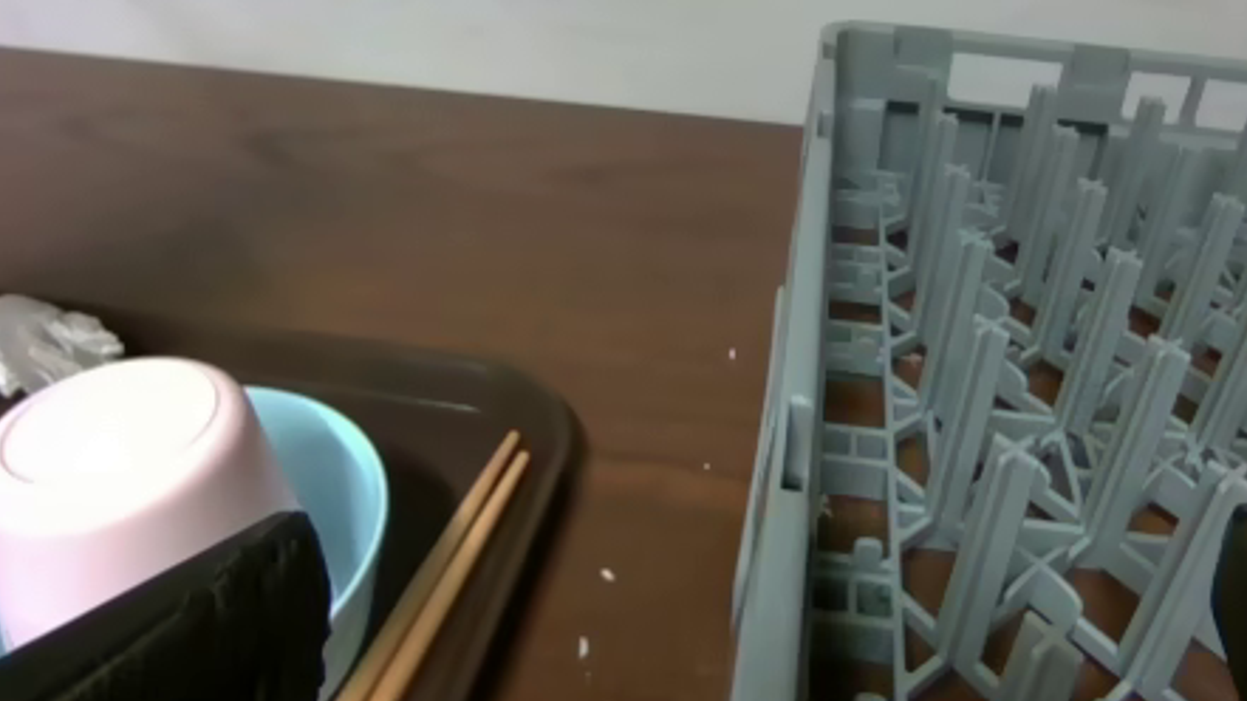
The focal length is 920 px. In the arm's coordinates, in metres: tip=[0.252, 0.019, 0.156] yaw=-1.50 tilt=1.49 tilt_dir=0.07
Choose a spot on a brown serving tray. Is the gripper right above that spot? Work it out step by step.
Brown serving tray: pixel (434, 402)
Going straight down, the gripper lands: below the image
Error right in the image ≈ -0.118 m
Error up in the image ≈ 0.219 m
Image right, in the arm's axes = (cos(yaw), sin(yaw)) = (cos(-1.50), sin(-1.50)) = (0.071, -0.997)
Image up, in the arm's axes = (-sin(yaw), cos(yaw)) = (0.997, 0.071)
Move = error right × image right + error up × image up = -0.118 × (0.071, -0.997) + 0.219 × (0.997, 0.071) = (0.210, 0.133) m
Goal = tip + move = (0.252, 0.019) + (0.210, 0.133) = (0.462, 0.152) m
Distance to move = √(0.210² + 0.133²) = 0.249 m
Lined up (within 0.02 m)? 0.249 ≥ 0.02, so no
